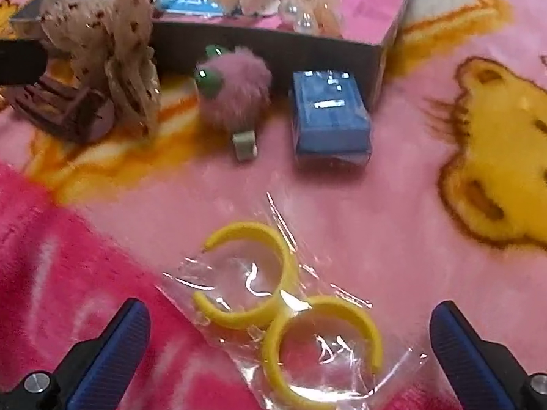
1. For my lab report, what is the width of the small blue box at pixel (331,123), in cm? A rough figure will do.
3 cm
